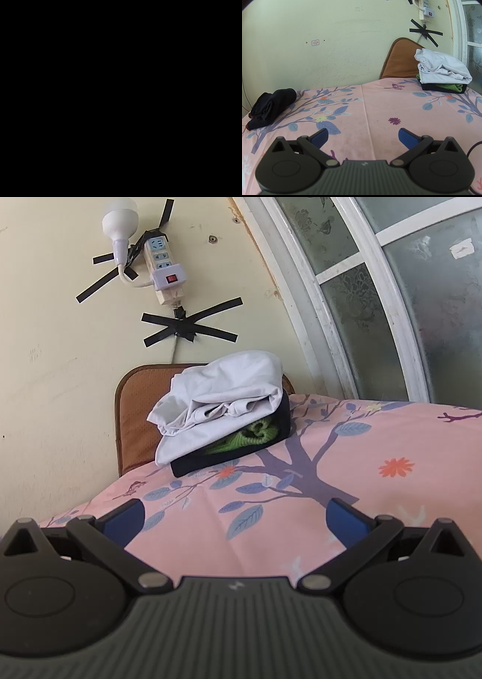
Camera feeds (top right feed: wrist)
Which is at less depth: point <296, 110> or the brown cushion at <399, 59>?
point <296, 110>

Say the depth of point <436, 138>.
6.6 inches

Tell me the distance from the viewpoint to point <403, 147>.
6.5 inches

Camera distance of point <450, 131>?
6.7 inches

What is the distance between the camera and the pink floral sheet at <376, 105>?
11.4 inches

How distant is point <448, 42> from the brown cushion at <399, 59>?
14.3 inches

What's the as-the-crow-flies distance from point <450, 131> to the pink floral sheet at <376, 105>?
7.5 inches

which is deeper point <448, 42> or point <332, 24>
point <448, 42>

